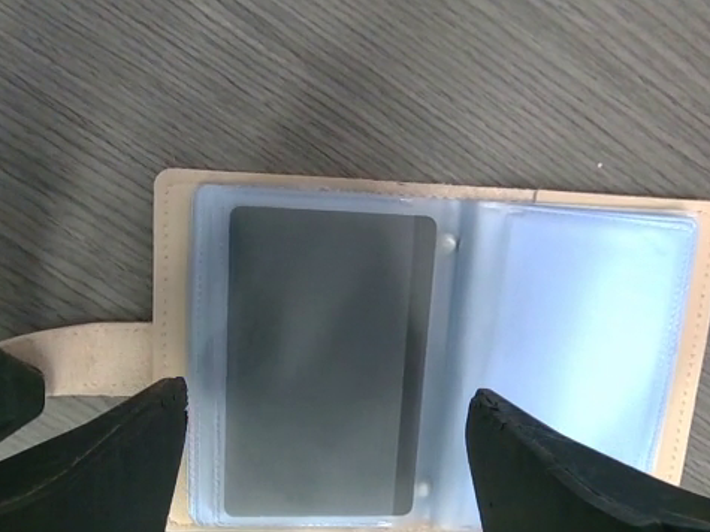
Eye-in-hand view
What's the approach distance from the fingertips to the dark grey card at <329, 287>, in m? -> 0.028 m.
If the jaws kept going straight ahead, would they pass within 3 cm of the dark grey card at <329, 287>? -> Yes.
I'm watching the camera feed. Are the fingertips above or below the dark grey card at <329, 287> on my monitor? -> Below.
